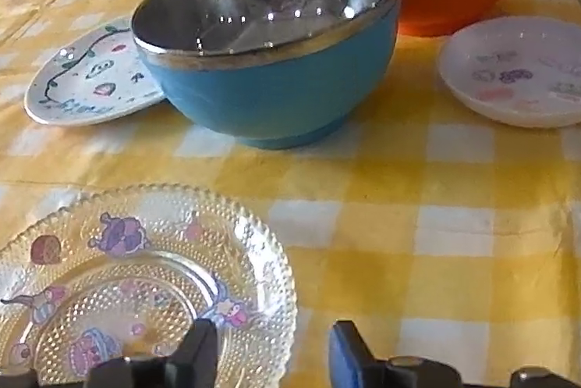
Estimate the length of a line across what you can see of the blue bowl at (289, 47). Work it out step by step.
True span ~ 10.4 cm
Edge pixels: (149, 69), (396, 25)
Span in pixels = sqrt((396 - 149)**2 + (69 - 25)**2) = 251 px
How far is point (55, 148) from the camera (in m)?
0.322
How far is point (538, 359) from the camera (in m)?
0.166
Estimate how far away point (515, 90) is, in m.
0.265
